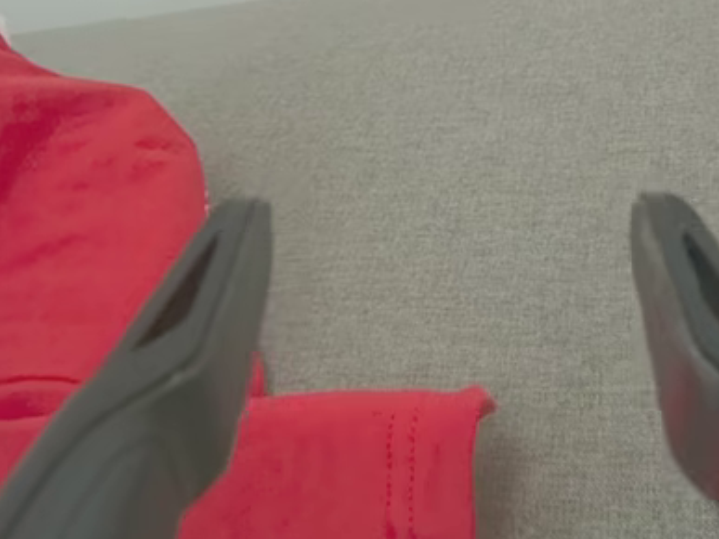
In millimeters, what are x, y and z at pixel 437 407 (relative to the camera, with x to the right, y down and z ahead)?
(16, 27, 183)

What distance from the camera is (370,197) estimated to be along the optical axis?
0.291 meters

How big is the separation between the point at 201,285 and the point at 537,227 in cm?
17.9

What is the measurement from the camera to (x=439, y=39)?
36.0cm

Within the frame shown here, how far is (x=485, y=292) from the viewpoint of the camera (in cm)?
24.8

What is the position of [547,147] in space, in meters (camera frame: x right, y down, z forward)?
(0.060, -0.038, 0.285)

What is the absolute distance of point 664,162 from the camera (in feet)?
0.867

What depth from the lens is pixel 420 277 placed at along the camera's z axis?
0.259m

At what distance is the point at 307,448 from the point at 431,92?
172 millimetres

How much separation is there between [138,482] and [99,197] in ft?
0.708

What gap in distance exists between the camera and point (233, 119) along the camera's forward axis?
1.147 ft

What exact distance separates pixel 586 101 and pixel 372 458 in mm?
162

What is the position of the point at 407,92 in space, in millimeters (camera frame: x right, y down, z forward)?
(18, -65, 333)

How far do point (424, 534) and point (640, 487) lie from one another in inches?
1.94

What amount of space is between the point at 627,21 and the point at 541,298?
14.8 centimetres

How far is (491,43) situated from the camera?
345 mm

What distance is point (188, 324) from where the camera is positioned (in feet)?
0.288

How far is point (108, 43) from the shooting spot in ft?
1.433
